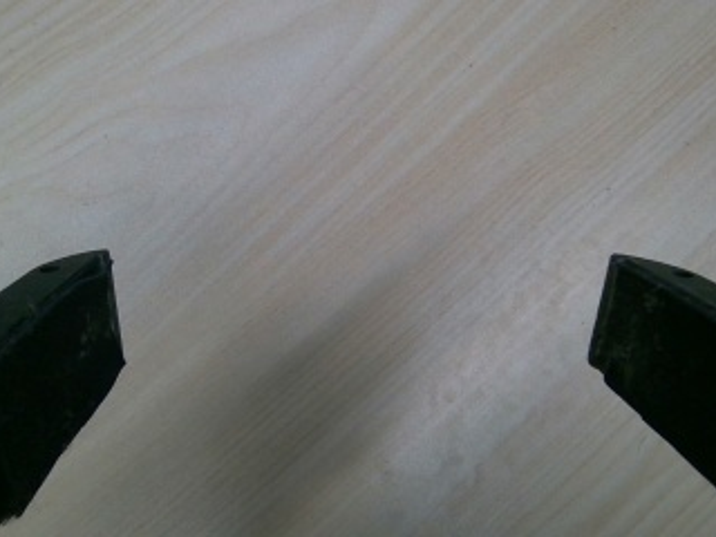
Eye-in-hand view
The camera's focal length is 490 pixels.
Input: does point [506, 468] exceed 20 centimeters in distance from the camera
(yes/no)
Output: no
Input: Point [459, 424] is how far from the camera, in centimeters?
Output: approx. 15 centimeters
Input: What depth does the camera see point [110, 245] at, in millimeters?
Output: approx. 142 millimeters
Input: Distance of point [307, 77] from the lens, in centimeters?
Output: approx. 16 centimeters
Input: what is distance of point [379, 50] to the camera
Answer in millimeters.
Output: approx. 164 millimeters
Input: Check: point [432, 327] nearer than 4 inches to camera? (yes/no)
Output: no
